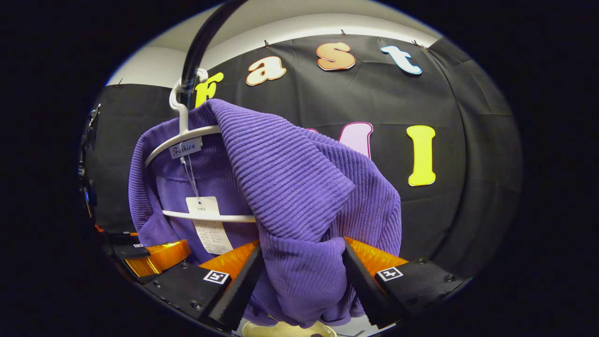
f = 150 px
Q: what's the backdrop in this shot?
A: Black curtain with colourful letters
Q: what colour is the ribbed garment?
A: Purple
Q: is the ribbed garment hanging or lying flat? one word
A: Hanging
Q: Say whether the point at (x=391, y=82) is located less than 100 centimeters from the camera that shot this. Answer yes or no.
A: Yes.
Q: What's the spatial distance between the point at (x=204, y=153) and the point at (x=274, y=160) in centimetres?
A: It's about 8.1 centimeters.
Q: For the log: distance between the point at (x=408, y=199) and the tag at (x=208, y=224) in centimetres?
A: It comes to 69.2 centimeters.
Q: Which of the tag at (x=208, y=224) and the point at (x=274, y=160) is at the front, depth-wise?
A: The point at (x=274, y=160) is nearer.
